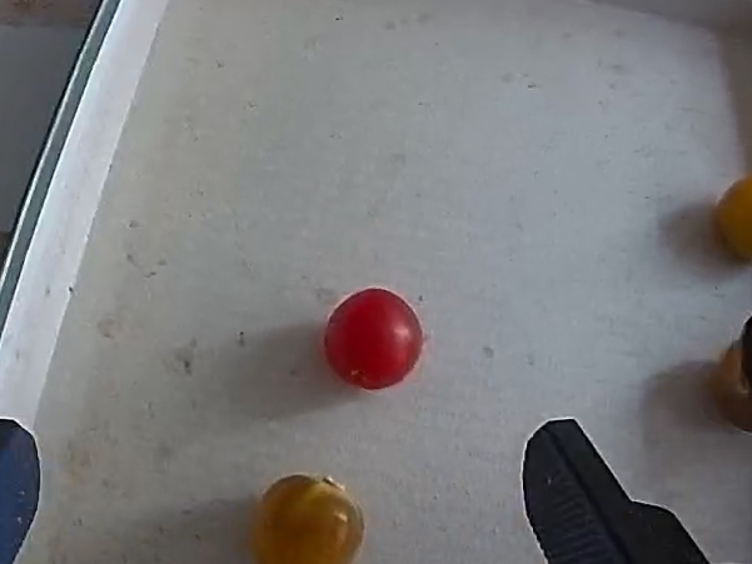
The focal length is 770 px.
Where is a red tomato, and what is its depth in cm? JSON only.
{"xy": [373, 338], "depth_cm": 14.9}
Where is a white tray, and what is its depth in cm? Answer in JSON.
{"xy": [484, 100], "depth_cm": 19.2}
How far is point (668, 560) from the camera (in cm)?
7.6
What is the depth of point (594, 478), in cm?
9.3
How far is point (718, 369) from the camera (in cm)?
15.5
